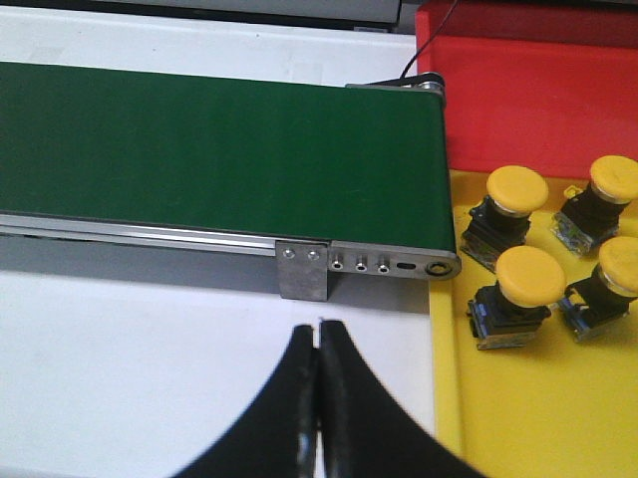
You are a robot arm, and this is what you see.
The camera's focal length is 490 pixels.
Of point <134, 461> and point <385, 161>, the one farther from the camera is point <385, 161>.
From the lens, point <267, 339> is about 13.3 in away.
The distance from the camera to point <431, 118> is 14.4 in.
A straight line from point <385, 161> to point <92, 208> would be 7.6 in long.
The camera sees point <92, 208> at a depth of 12.3 in.
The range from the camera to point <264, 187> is 12.8 in.
